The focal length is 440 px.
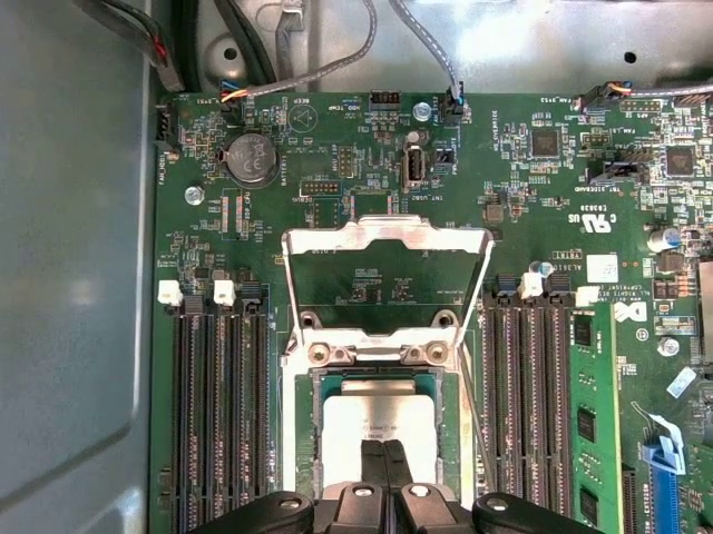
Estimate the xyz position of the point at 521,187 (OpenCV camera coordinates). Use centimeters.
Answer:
(6.9, -3.6, 18.4)

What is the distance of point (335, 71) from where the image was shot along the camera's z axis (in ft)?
0.66

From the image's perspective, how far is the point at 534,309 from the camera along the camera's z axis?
0.17 metres

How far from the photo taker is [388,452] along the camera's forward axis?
0.473ft

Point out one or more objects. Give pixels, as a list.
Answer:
- cpu cover [384, 234]

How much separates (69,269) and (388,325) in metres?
0.11

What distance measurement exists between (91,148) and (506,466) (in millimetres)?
189

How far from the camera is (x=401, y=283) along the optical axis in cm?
18.0

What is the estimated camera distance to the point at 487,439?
0.574 ft

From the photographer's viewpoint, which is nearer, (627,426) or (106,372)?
(106,372)

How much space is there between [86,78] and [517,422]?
19.6 cm

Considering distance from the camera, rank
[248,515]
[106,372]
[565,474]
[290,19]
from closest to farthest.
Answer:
[248,515]
[106,372]
[565,474]
[290,19]

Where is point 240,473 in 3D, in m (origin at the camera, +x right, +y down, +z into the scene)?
(-0.046, 0.079, 0.172)

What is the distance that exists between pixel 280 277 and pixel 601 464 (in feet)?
0.45

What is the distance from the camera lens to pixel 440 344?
17.2 cm

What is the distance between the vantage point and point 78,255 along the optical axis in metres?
0.13

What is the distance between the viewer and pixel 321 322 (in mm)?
178

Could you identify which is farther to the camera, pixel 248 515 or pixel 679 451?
pixel 679 451
